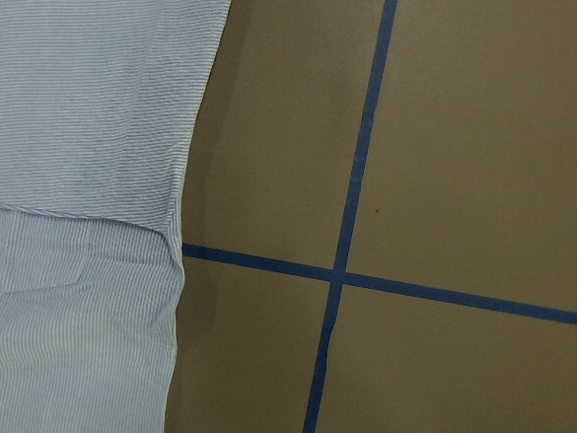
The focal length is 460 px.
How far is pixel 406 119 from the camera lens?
14.15 inches

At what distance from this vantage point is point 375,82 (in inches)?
14.14

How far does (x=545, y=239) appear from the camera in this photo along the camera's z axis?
36.1 centimetres

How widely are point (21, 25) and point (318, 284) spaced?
0.308 metres

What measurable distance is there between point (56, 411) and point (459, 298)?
0.327 metres

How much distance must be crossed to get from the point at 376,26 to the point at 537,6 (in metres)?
0.130

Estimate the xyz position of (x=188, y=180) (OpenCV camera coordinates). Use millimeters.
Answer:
(-78, -28, 359)

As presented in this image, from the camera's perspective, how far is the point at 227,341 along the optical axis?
36.2 cm

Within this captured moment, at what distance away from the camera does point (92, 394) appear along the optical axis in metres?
0.361

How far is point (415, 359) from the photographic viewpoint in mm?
363

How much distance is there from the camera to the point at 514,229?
0.361 meters

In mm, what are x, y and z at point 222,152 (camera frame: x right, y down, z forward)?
(-52, -51, 359)

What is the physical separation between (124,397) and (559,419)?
1.138ft

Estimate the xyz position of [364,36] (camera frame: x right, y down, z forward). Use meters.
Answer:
(0.060, -0.143, 0.358)

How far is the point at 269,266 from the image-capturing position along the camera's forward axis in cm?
36.1

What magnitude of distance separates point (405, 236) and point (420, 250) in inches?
0.63

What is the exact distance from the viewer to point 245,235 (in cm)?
36.0

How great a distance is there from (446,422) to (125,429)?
25.3 cm
